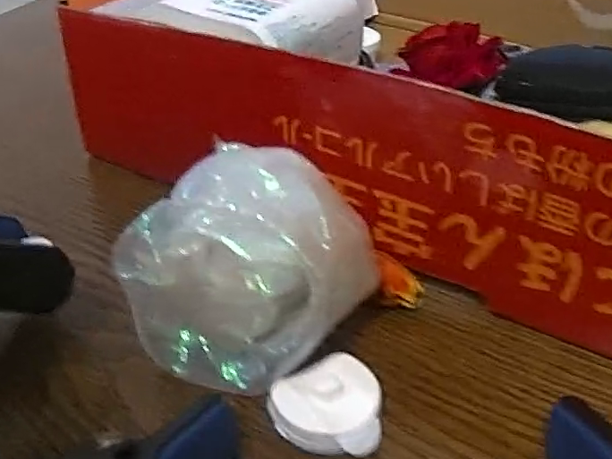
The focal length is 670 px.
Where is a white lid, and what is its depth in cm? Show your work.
Position in the image: (327, 403)
Edge pixels: (266, 404), (382, 404)
Size in pixels = 382 − 266 = 116 px
Real size ≈ 2.9 cm
Depth = focal length × real size / size in pixels = 670 × 2.9 / 116 = 16.8 cm
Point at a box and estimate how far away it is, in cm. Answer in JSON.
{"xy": [573, 246], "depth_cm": 17.2}
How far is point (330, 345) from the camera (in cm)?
19.0
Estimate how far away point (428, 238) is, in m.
0.197
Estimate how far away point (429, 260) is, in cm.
20.1
